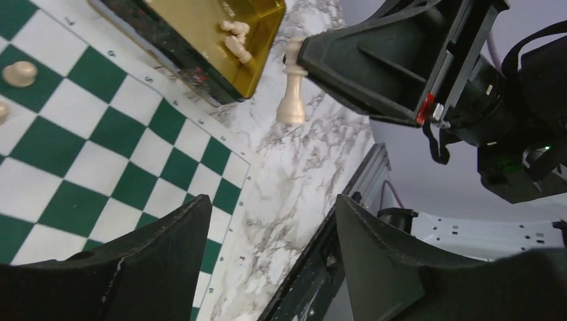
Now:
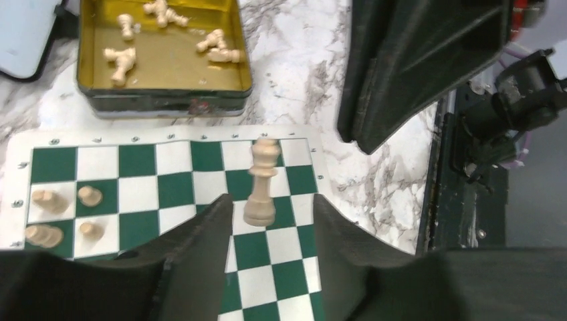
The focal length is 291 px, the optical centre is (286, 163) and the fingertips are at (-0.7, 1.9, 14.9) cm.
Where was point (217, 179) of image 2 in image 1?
[162, 149]
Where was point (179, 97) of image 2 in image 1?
[183, 54]
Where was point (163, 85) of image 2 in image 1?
[176, 27]
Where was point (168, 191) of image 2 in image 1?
[110, 129]
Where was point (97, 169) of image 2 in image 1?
[46, 50]
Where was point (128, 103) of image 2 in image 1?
[129, 13]
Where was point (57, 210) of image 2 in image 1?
out of view
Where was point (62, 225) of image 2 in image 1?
out of view
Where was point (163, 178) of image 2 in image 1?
[113, 112]
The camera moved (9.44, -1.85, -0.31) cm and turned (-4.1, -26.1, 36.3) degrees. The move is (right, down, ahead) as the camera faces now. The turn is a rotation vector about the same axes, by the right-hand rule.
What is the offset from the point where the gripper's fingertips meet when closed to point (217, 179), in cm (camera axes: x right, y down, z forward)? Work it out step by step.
Same point in image 1: (162, 149)
Lens distortion: small
Without the rotation = (162, 149) rotated by (4.1, 26.1, -36.3) degrees = (301, 162)
Parallax in x = 301 - 217 = 84 px
Pixels from centre = 301 - 286 = 15 px
Depth = (focal length * move right - pixels from centre * move ahead) / parallax = (291 * 9.44 - 15 * (-0.31)) / 84 = (2747.04 - (-4.65)) / 84 = 2751.69 / 84 = 32.8 cm
Right of the camera = (x - centre x) * depth / focal length = (217 - 286) * 32.8 / 291 = -7.8 cm
Down from the camera = (y - centre y) * depth / focal length = (179 - 163) * 32.8 / 291 = 1.8 cm
From the fingertips = (right, down, depth) - fingertips = (-7.8, 1.8, 32.8) - (-0.7, 1.9, 14.9) = (-7.1, -0.1, 17.9) cm
Between the fingers? no
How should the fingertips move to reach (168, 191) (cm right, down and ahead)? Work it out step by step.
Same point in image 1: (110, 129)
Lens distortion: small
Without the rotation = (110, 129) rotated by (4.1, 26.1, -36.3) degrees = (259, 173)
Parallax in x = 259 - 168 = 91 px
Pixels from centre = 259 - 286 = -27 px
Depth = (focal length * move right - pixels from centre * move ahead) / parallax = (291 * 9.44 - (-27) * (-0.31)) / 91 = (2747.04 - 8.37) / 91 = 2738.67 / 91 = 30.1 cm
Right of the camera = (x - centre x) * depth / focal length = (168 - 286) * 30.1 / 291 = -12.2 cm
Down from the camera = (y - centre y) * depth / focal length = (191 - 163) * 30.1 / 291 = 2.9 cm
From the fingertips = (right, down, depth) - fingertips = (-12.2, 2.9, 30.1) - (-0.7, 1.9, 14.9) = (-11.5, 1.0, 15.2) cm
Between the fingers? no
